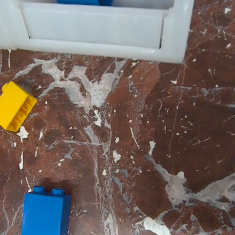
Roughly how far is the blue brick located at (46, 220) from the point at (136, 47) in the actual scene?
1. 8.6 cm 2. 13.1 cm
2
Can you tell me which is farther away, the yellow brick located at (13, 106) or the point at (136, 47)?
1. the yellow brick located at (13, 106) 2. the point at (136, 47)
1
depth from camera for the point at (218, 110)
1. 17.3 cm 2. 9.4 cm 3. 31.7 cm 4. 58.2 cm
1
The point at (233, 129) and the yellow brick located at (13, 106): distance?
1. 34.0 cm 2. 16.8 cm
2
